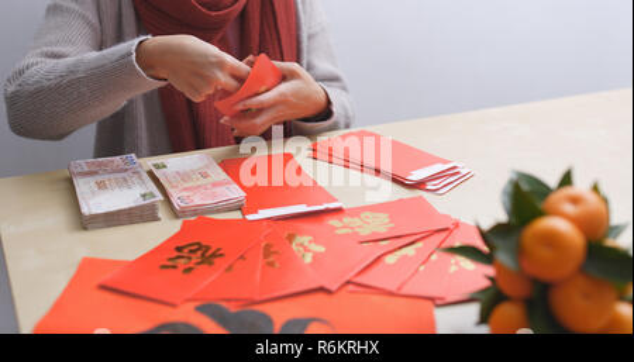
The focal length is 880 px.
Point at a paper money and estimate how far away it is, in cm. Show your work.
Position in the image: (197, 185)
Edges: (150, 165), (243, 203)
Span in pixels = sqrt((243 - 150)^2 + (203 - 165)^2) = 100 px
Actual span ≈ 10.7 cm
Distance from the camera = focal length * actual span / span in pixels = 880 * 10.7 / 100 = 94.2 cm
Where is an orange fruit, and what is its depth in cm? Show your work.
Position in the image: (582, 303)
Edges: (548, 302), (616, 303)
Span in pixels = sqrt((616 - 548)^2 + (303 - 302)^2) = 68 px
Actual span ≈ 4.6 cm
Distance from the camera = focal length * actual span / span in pixels = 880 * 4.6 / 68 = 59.5 cm
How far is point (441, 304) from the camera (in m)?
0.713
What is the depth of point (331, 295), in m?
0.727
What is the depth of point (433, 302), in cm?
71.6
